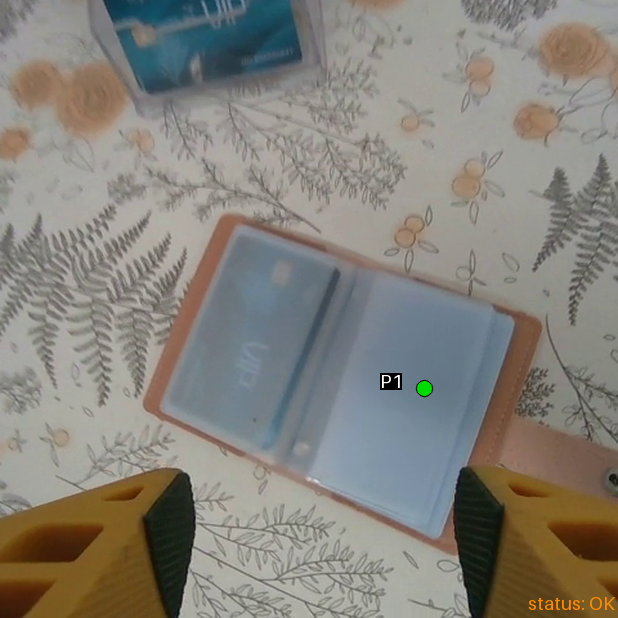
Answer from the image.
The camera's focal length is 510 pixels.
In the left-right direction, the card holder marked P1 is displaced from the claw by 43 millimetres right.
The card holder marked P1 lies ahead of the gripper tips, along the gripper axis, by 108 millimetres.
